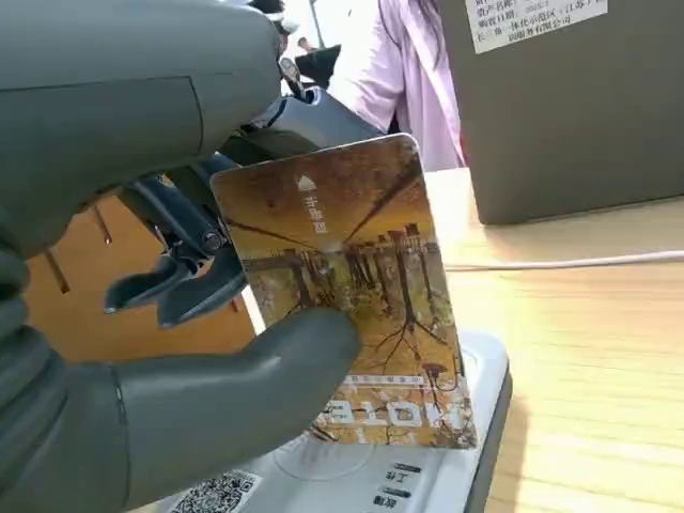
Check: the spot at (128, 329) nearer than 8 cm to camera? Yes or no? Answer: No
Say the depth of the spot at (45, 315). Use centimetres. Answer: 17.5 cm
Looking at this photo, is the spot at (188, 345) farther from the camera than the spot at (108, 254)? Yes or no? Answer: Yes
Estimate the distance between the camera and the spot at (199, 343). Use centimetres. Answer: 23.3 cm
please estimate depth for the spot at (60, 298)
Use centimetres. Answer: 17.9 cm
